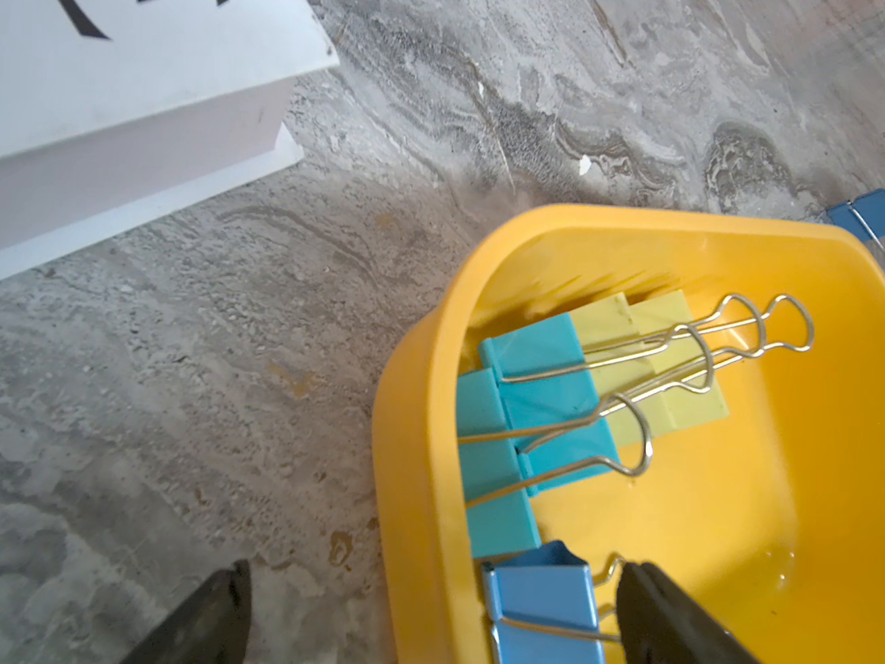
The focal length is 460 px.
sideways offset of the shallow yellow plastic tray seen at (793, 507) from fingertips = Right by 17.5 centimetres
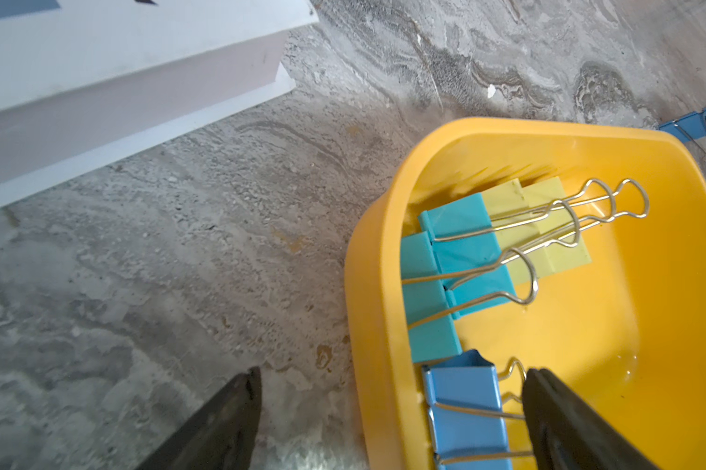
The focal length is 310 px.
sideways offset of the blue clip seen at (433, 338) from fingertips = Right by 1.6 centimetres
